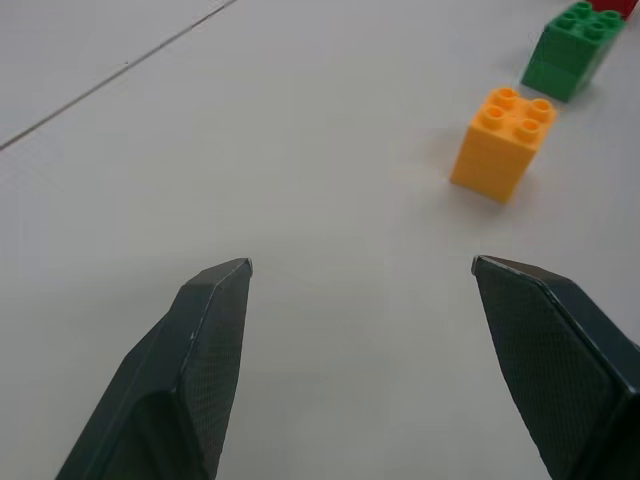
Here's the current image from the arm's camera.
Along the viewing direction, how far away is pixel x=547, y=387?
0.069 metres.

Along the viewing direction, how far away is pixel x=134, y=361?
0.062 metres.

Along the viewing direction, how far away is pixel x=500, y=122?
0.168 metres.

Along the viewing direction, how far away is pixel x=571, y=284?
0.072 metres.

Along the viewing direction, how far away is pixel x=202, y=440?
0.063 metres.

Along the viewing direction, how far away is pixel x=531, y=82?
0.236 metres.

